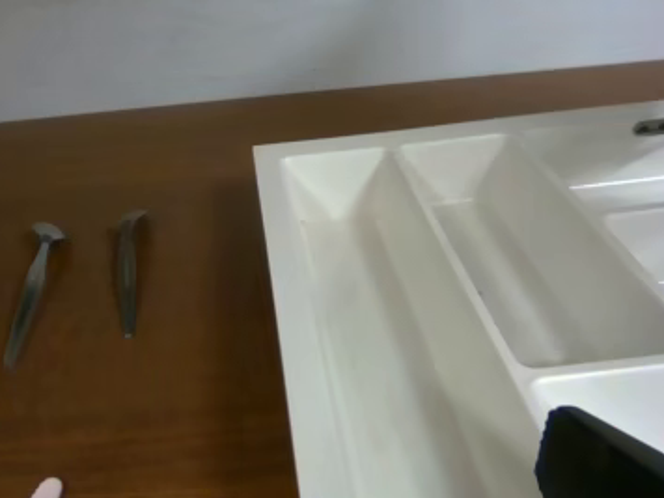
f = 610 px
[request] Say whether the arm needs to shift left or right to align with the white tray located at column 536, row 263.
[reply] right
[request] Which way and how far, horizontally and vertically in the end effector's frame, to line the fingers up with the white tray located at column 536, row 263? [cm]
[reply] 16.8 to the right / 10.7 down
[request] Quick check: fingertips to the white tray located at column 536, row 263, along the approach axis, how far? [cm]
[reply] 24.8
